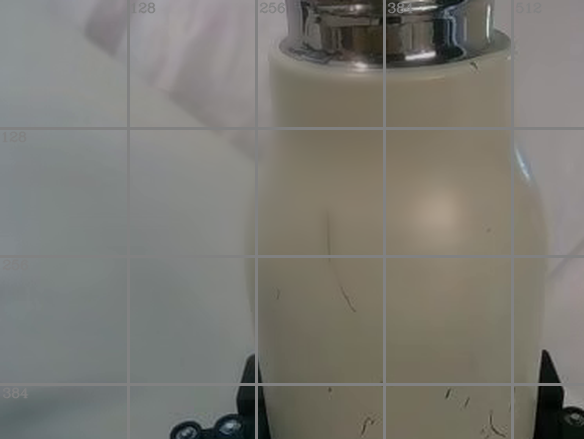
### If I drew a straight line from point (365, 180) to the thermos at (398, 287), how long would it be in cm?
2.1 cm

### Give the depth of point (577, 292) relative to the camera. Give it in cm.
52.4 cm

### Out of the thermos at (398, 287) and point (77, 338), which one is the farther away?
point (77, 338)

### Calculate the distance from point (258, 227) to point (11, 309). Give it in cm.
26.3 cm

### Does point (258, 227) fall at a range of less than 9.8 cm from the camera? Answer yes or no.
no

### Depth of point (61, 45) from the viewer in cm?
61.7 cm

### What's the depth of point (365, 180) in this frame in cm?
11.3 cm

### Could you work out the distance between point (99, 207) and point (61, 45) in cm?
24.8 cm

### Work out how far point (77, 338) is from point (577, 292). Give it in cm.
40.3 cm

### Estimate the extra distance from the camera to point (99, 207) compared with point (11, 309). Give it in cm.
9.8 cm

